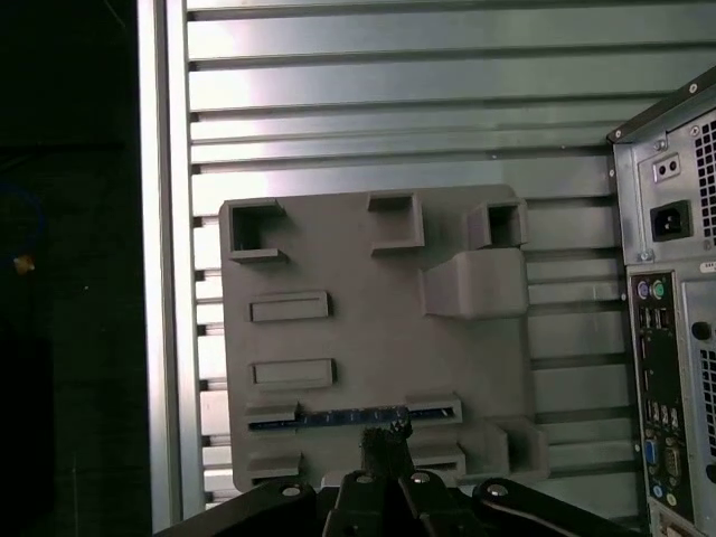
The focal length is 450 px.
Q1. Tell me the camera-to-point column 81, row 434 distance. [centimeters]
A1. 108.3 centimetres

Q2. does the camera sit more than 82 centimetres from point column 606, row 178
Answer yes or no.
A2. no

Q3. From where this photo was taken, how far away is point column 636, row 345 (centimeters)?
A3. 31.3 centimetres

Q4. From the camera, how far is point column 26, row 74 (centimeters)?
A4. 115.4 centimetres

